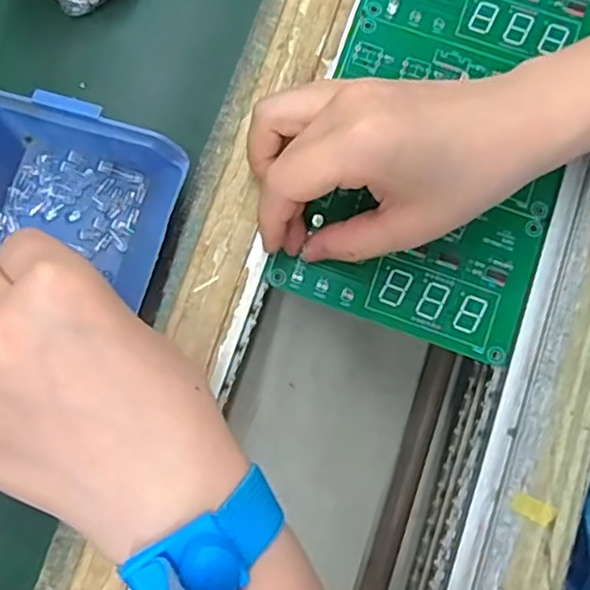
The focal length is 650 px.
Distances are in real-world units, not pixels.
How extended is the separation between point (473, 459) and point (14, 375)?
221 mm

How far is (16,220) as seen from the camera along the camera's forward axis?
30.8cm

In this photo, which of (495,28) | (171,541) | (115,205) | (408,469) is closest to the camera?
(171,541)

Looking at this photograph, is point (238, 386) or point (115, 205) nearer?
point (115, 205)

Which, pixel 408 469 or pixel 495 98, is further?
pixel 408 469

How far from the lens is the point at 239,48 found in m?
0.33

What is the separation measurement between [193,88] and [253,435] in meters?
0.22

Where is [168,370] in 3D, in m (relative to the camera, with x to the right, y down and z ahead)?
(-0.041, 0.024, 0.210)

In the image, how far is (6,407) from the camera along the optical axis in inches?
7.55

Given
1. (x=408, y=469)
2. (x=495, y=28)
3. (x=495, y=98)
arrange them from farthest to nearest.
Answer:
(x=408, y=469)
(x=495, y=28)
(x=495, y=98)

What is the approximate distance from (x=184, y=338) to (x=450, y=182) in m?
0.14

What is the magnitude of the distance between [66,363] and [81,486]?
0.04 m

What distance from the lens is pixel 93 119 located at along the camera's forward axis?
0.892ft

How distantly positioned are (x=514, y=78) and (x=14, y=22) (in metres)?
0.25

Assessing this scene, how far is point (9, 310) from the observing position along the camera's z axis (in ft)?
0.61

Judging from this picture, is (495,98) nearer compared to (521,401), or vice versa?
(495,98)

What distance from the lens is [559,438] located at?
31.5 cm

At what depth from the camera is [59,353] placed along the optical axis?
0.627 feet

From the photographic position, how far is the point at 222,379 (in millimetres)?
318

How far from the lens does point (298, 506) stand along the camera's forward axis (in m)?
0.43

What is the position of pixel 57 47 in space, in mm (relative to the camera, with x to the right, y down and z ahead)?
(-124, -129, 324)

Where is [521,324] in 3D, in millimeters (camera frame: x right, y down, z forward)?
(110, 14, 331)

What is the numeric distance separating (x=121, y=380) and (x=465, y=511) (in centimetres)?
19.2
